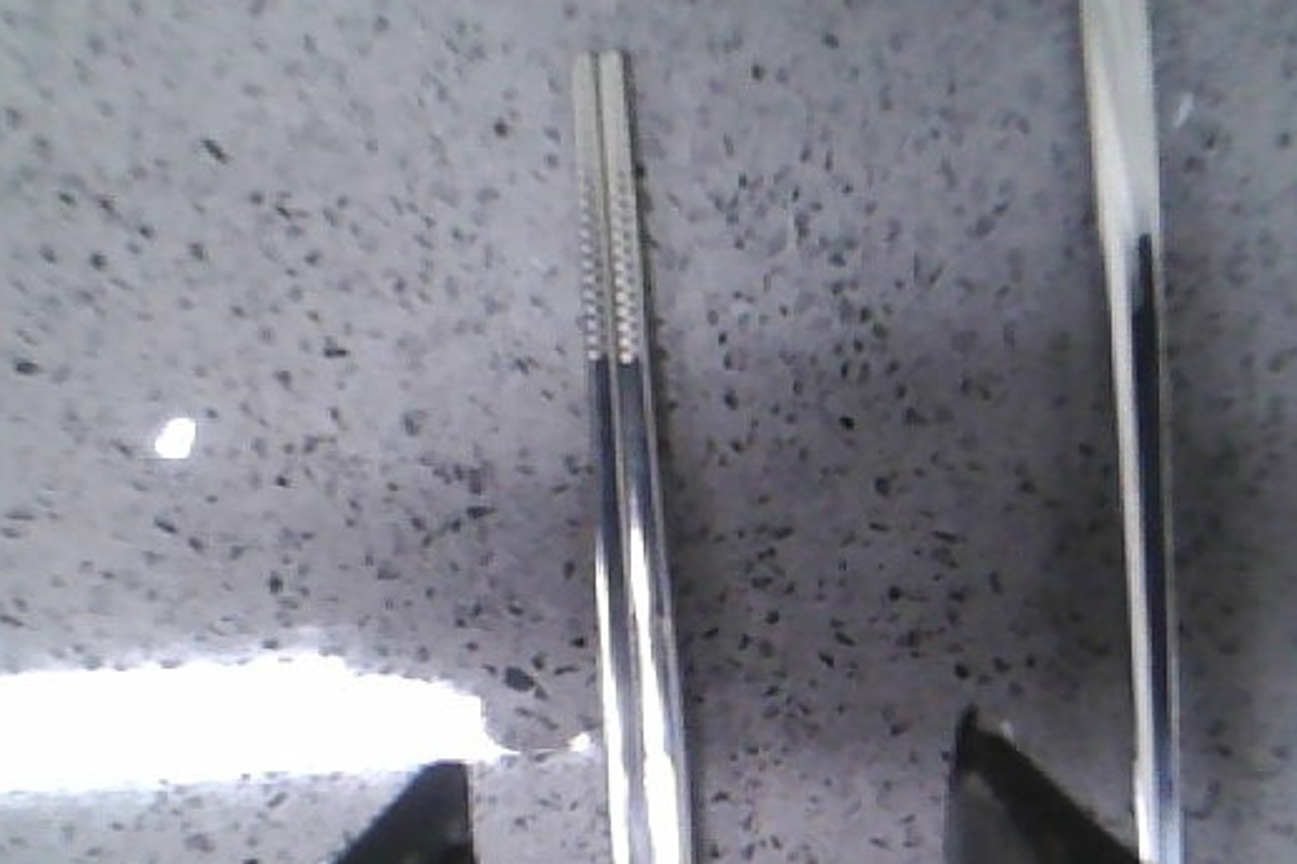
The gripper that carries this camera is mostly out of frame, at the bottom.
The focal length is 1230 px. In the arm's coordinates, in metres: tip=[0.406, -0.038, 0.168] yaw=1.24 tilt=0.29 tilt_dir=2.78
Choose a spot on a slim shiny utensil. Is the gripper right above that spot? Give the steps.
Slim shiny utensil: at (644, 742)
Where the gripper would land: (713, 701)
Offset right in the image ≈ -0.010 m
Offset up in the image ≈ -0.005 m
Image right, in the arm's axes = (cos(yaw), sin(yaw)) = (cos(1.24), sin(1.24)) = (0.325, 0.946)
Image up, in the arm's axes = (-sin(yaw), cos(yaw)) = (-0.946, 0.325)
Move = offset right * image right + offset up * image up = -0.010 * (0.325, 0.946) + (-0.005) * (-0.946, 0.325) = (0.001, -0.011) m
Goal = tip + move = (0.406, -0.038) + (0.001, -0.011) = (0.407, -0.049) m
Length of the move = sqrt(0.001^2 + (-0.011)^2) = 0.011 m
Lined up (within 0.02 m)? 0.011 < 0.02, so yes
